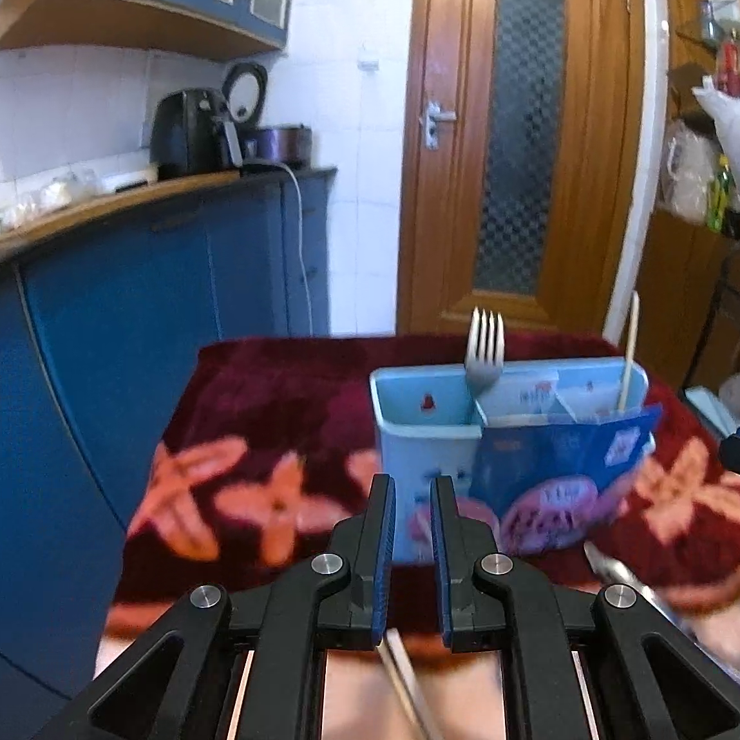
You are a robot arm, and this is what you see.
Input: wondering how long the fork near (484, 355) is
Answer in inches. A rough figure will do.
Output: It measures roughly 2 inches.
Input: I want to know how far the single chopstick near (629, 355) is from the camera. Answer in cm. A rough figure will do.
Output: Around 26 centimetres.
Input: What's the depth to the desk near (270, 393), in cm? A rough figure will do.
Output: I'd estimate 39 centimetres.
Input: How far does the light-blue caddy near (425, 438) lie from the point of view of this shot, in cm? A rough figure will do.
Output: 19 centimetres or so.
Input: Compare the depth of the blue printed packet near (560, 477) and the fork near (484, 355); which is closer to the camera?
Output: The blue printed packet, it seems.
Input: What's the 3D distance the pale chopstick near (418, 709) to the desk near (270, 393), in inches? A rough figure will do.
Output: Looks like 13 inches.
